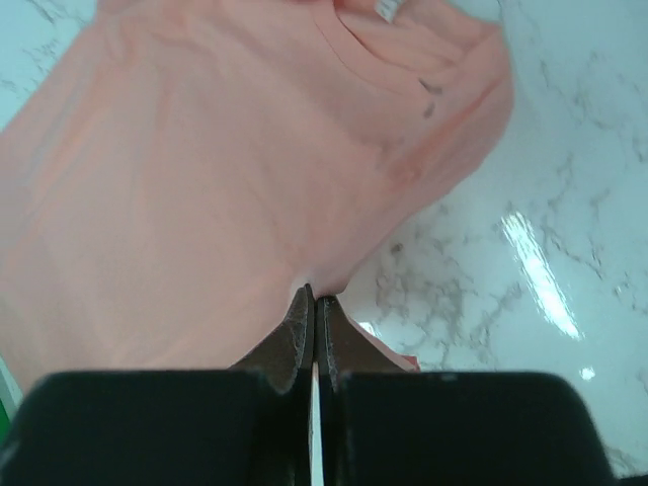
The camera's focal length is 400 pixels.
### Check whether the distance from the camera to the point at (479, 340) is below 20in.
Yes

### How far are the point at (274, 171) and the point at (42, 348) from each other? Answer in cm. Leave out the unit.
38.7

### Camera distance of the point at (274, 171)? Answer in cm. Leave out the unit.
36.2

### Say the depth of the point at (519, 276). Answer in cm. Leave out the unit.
30.5

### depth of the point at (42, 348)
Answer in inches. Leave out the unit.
19.3

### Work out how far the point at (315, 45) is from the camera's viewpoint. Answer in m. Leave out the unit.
0.337

